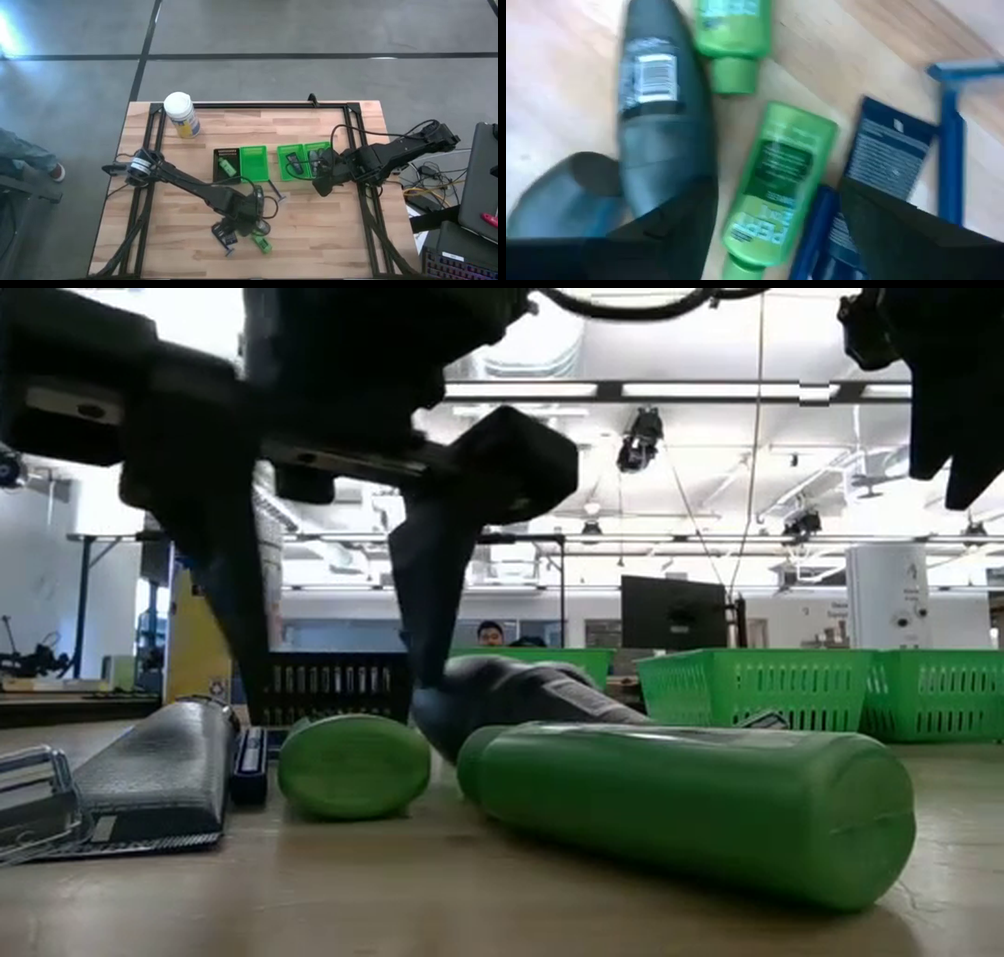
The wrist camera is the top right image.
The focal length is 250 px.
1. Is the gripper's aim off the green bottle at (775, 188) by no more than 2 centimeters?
Yes.
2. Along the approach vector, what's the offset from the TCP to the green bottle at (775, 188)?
9 millimeters.
